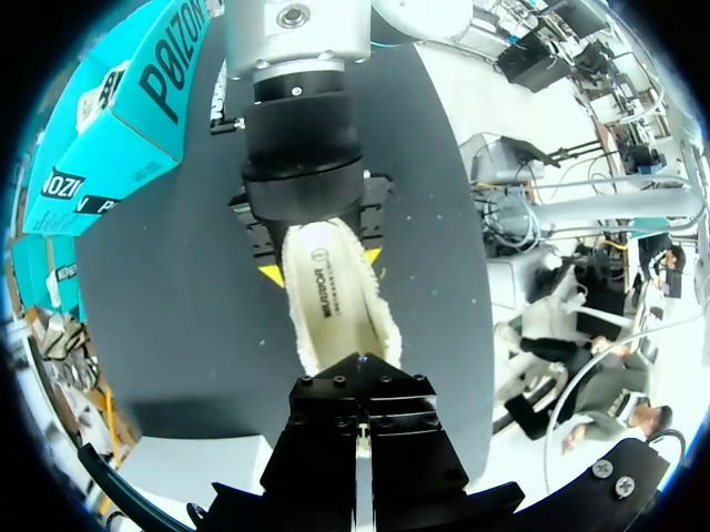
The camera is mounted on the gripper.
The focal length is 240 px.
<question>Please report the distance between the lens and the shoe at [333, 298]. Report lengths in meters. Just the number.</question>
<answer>0.21</answer>
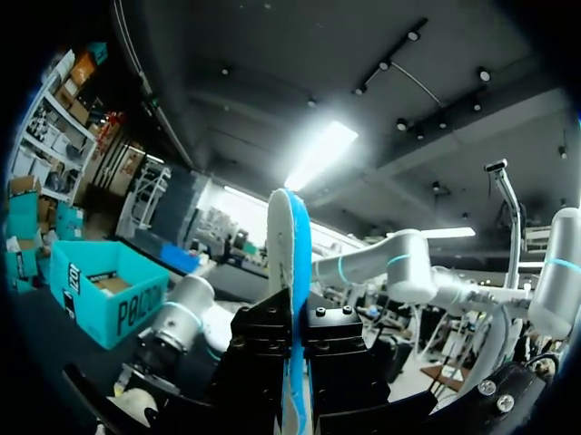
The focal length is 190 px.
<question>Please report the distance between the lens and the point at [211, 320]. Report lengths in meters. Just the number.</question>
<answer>0.37</answer>
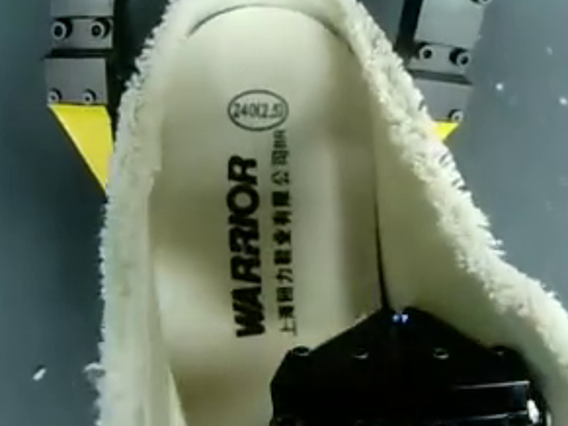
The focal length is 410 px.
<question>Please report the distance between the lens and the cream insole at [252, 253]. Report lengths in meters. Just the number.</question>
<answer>0.11</answer>
